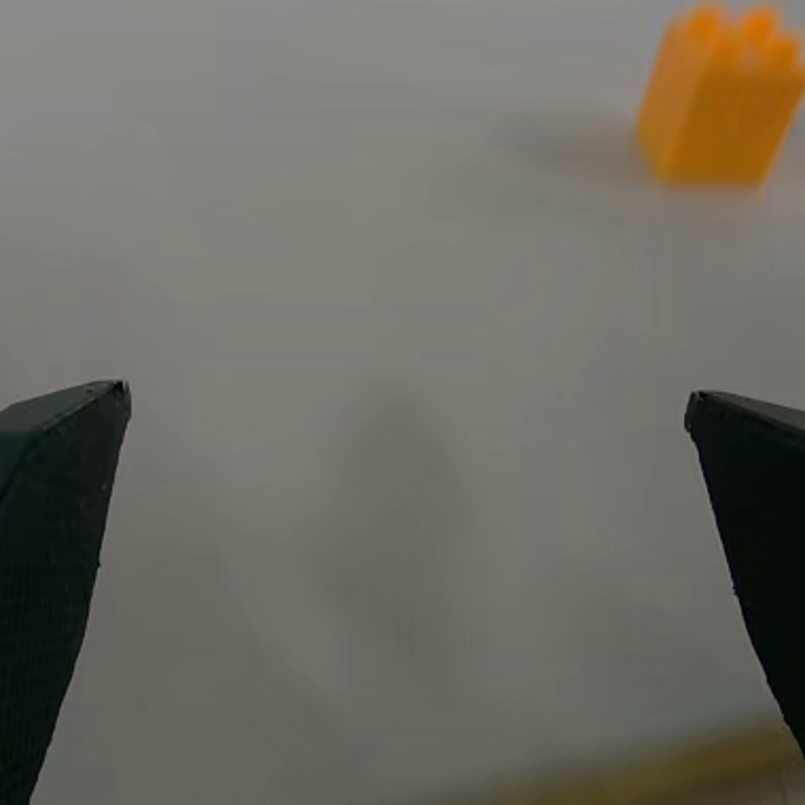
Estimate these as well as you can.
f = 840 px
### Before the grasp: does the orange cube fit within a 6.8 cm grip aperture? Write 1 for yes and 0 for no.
1

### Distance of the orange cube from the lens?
Roughly 22 cm

